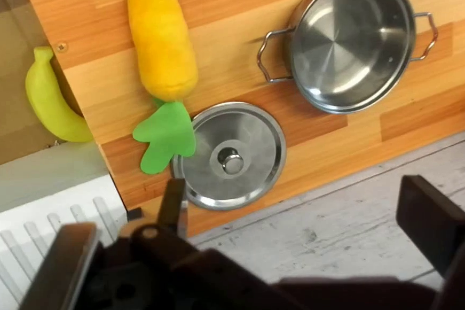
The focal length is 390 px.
<question>is the flat round silver metal lid less than 6 cm across
(yes/no)</question>
<answer>no</answer>
<question>What horizontal direction, left or right, takes the flat round silver metal lid to the curved yellow banana in this picture?</question>
<answer>left</answer>
